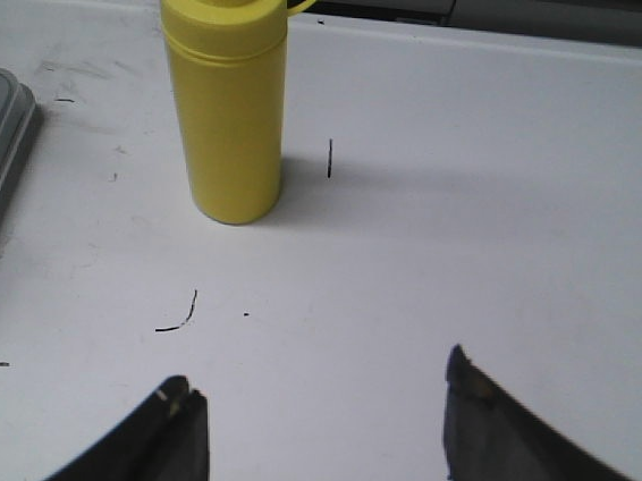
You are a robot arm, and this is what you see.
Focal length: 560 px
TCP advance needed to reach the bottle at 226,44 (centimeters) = 18.1
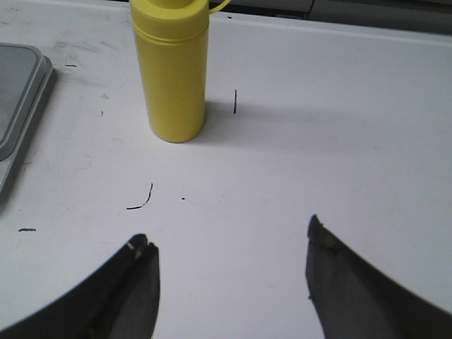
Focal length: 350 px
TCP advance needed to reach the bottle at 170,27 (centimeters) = 18.0
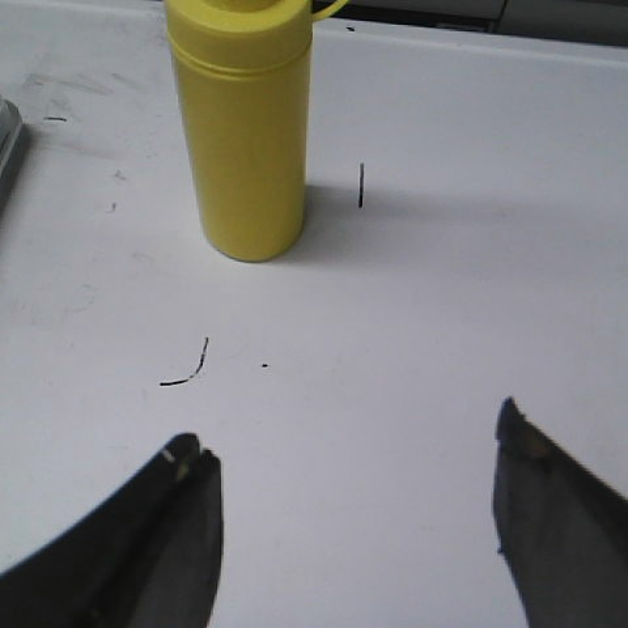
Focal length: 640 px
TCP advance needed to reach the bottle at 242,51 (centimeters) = 18.0
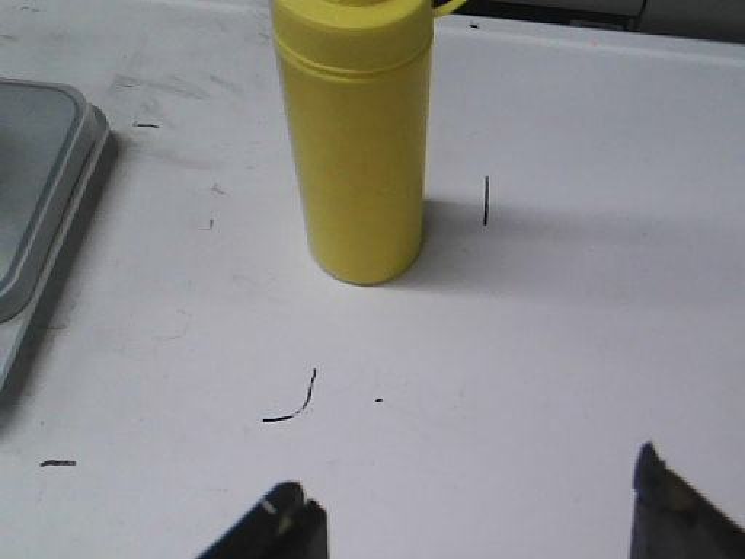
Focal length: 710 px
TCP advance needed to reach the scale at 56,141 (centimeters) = 28.8
